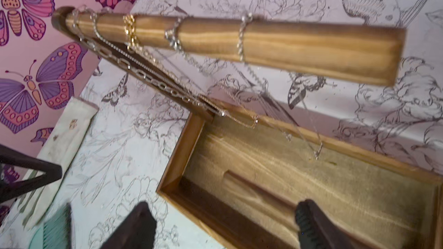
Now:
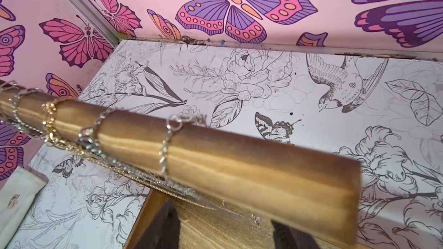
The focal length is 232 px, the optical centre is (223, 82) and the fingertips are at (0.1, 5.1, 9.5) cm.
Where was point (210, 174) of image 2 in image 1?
[280, 48]
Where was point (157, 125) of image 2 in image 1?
[230, 21]
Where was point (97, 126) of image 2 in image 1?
[176, 28]
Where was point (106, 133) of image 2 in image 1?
[186, 32]
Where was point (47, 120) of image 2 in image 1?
[129, 29]
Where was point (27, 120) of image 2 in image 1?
[106, 34]
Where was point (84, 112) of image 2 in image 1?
[161, 19]
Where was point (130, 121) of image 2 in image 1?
[204, 21]
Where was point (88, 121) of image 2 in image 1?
[167, 25]
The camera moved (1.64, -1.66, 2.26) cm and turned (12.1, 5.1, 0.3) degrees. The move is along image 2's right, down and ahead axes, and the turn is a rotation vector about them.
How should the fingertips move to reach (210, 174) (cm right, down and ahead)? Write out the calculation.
Match in image 1: (280, 48)
Lens distortion: small, but non-square pixels can throw off triangulation
Depth by eye ≈ 6.2 cm
Right of the camera ≈ -0.4 cm
Down from the camera ≈ 2.3 cm
From the fingertips = (right, down, depth) − fingertips = (-0.4, 2.3, 6.2) − (0.1, 5.1, 9.5) = (-0.5, -2.8, -3.3) cm
If I closed now, would that point be between the fingertips? no
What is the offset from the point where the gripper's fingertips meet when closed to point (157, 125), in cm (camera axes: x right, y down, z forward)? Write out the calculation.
Match in image 1: (230, 21)
Lens distortion: small, but non-square pixels can throw off triangulation
Depth by eye ≈ 7.7 cm
Right of the camera = (x − centre x) × depth ÷ focal length = (157 − 223) × 7.7 ÷ 232 = -2.2 cm
Down from the camera = (y − centre y) × depth ÷ focal length = (125 − 82) × 7.7 ÷ 232 = 1.4 cm
From the fingertips = (right, down, depth) − fingertips = (-2.2, 1.4, 7.7) − (0.1, 5.1, 9.5) = (-2.3, -3.7, -1.8) cm
If I closed now, would that point be between the fingertips? no
